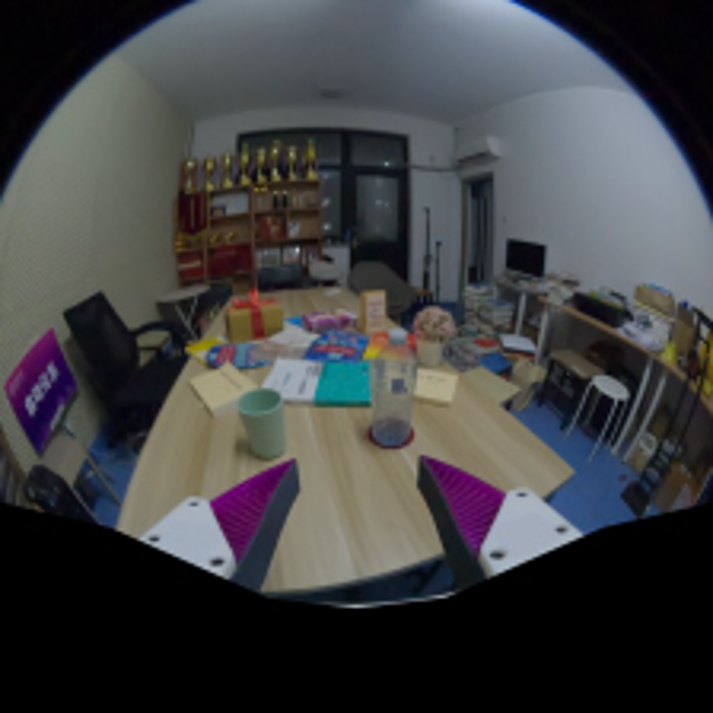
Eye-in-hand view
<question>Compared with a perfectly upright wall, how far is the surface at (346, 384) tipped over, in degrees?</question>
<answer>88°</answer>
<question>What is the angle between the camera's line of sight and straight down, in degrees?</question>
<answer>65°</answer>
